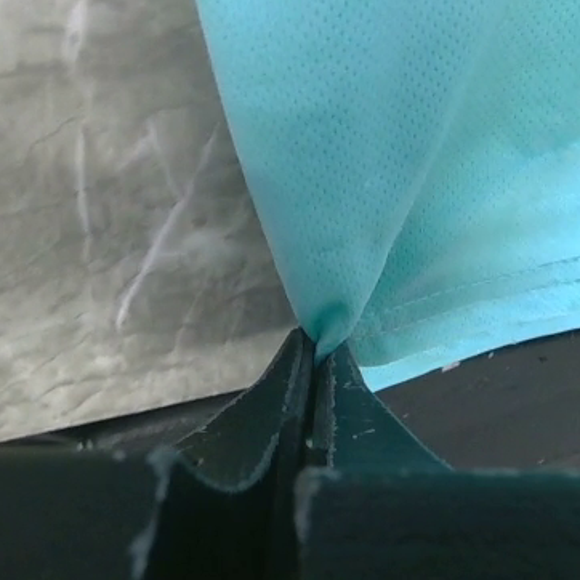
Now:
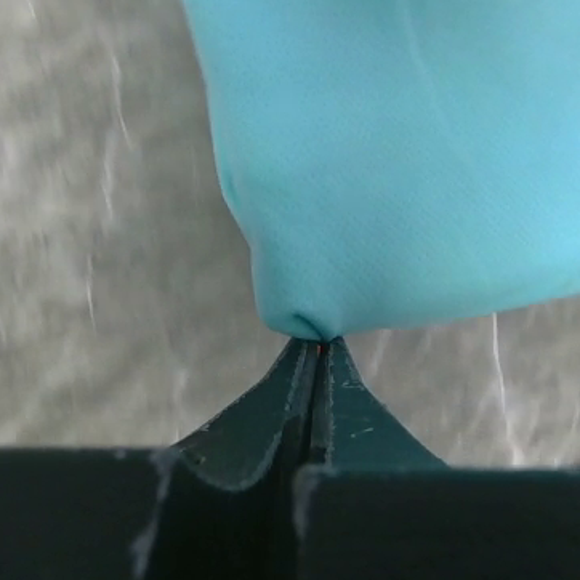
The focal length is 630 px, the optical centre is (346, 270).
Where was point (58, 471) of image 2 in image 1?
on the gripper
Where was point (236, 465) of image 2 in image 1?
on the gripper
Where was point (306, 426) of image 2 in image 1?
on the gripper
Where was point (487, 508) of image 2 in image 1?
on the gripper
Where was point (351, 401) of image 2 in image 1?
on the gripper
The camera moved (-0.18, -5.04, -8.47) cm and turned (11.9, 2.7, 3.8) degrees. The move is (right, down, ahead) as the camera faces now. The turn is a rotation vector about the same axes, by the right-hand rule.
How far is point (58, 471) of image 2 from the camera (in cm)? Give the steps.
In image 1: it moves with the camera, so can't triangulate
Depth by eye ≈ 3.4 cm
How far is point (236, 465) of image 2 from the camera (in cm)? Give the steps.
In image 1: it moves with the camera, so can't triangulate
Depth by eye ≈ 7.2 cm
